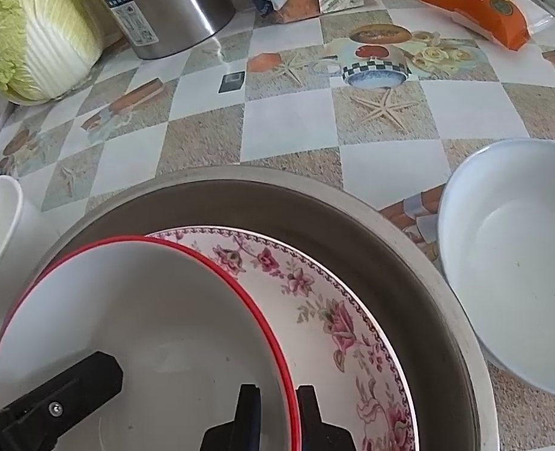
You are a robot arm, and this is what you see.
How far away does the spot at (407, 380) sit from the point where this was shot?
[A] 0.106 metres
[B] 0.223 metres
[A] 0.106 metres
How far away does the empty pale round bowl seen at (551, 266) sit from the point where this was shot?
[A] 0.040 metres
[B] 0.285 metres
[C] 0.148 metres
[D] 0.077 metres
[C] 0.148 metres
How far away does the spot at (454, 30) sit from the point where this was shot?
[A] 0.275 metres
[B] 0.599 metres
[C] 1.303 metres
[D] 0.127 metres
[A] 0.275 metres
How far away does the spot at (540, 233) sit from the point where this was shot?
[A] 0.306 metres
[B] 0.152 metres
[B] 0.152 metres
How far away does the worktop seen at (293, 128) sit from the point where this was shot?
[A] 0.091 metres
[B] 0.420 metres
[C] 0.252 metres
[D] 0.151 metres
[C] 0.252 metres
